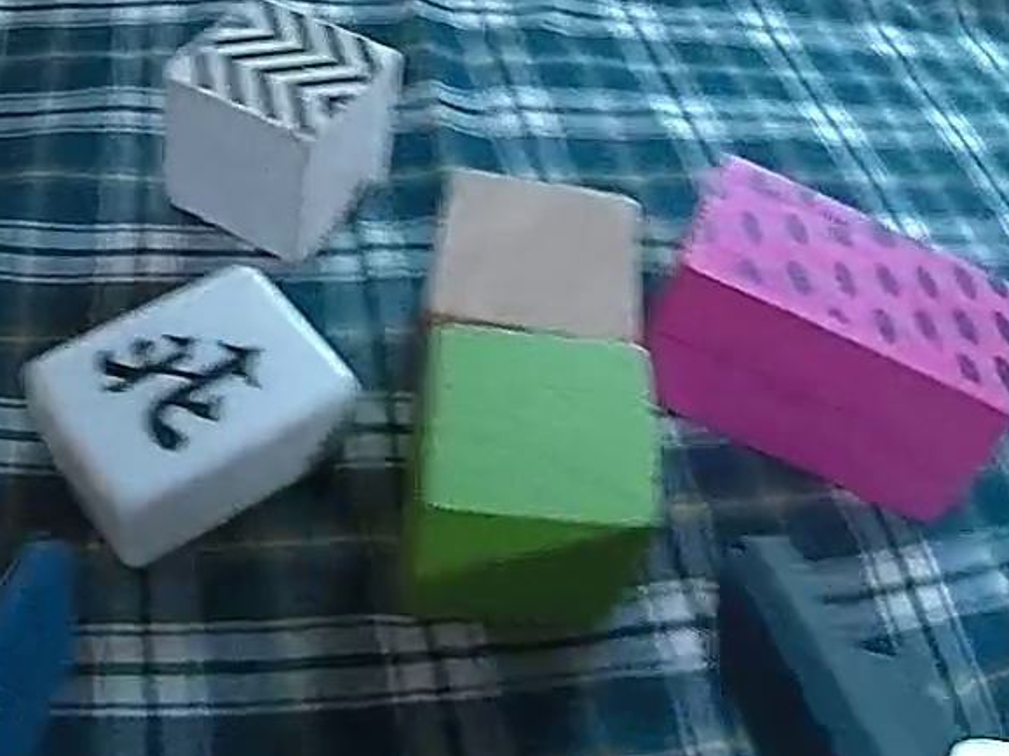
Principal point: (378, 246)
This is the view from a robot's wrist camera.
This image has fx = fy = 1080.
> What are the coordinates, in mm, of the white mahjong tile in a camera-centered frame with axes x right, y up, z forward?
[-27, -20, 143]
